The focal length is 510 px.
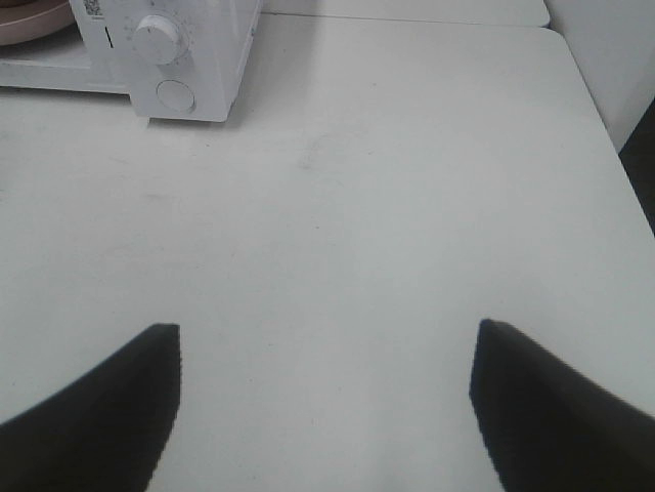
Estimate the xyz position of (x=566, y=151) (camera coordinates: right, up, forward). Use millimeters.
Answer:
(245, 77, 528)

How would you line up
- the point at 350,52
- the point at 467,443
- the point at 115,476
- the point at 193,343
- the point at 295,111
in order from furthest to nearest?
the point at 350,52, the point at 295,111, the point at 193,343, the point at 467,443, the point at 115,476

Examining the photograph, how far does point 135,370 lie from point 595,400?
0.08 meters

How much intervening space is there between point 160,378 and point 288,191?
38.3 cm

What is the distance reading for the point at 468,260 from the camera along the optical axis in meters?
0.44

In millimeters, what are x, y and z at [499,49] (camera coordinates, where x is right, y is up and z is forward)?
(215, 220, 642)

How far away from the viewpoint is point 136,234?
44.5 cm

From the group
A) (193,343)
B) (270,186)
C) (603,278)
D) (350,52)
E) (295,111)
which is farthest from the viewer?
(350,52)

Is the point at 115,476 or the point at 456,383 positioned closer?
the point at 115,476

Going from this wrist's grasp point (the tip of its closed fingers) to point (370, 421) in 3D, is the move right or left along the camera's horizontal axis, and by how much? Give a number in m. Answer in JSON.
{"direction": "right", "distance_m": 0.029}

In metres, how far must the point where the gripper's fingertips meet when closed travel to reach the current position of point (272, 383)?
0.26

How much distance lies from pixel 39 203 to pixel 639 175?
0.61 m

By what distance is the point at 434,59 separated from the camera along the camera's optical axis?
62.5 cm

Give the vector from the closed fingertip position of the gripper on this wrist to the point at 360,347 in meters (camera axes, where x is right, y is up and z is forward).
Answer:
(0.025, -0.059, 0.262)

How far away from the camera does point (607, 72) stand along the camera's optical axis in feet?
1.86

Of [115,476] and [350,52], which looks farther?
[350,52]

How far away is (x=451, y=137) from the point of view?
536 mm

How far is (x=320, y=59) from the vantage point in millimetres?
619

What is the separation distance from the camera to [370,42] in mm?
645

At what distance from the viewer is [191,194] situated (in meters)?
0.48

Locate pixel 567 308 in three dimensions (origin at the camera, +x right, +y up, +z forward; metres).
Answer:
(0.191, -0.065, 0.410)

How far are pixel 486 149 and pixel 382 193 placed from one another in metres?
0.13

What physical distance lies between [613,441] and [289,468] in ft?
0.96

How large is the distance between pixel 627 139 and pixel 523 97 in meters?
0.12

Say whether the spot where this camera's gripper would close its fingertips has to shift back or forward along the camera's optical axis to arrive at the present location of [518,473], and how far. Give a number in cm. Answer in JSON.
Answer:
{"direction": "back", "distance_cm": 2.1}

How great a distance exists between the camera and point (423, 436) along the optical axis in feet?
1.13

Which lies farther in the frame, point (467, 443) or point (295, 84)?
point (295, 84)
